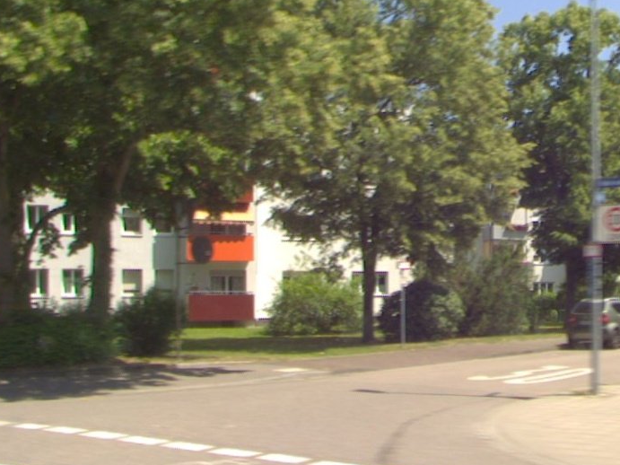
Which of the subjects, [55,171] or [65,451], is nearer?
[65,451]

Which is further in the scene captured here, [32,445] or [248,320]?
[248,320]

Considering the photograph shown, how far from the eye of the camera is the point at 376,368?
2072 cm

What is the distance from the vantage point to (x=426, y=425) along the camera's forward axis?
11.0 meters

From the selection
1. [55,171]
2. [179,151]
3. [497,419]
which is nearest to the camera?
[497,419]

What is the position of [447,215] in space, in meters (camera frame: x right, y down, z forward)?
(4.45, -0.53, 28.07)

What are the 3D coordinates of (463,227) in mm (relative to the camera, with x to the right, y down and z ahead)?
(5114, -183, 28809)

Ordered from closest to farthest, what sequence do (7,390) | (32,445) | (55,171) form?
1. (32,445)
2. (7,390)
3. (55,171)

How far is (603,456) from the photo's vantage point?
838 centimetres

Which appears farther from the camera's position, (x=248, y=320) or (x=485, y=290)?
(x=248, y=320)

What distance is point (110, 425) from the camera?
36.7 ft

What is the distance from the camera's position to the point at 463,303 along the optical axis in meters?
32.2

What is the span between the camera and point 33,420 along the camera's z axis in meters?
11.7

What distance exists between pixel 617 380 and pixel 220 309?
26257 mm

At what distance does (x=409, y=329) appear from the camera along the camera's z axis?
1158 inches

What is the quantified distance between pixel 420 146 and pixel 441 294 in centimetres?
653

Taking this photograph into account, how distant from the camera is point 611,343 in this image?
87.6 feet

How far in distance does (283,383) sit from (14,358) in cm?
539

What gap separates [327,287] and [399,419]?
2533 centimetres

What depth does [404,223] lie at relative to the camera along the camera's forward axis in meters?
27.2

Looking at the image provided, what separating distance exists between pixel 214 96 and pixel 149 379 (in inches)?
212

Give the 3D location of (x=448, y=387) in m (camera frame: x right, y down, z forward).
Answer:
(2.48, 2.65, 15.48)

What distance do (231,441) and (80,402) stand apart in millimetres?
4882
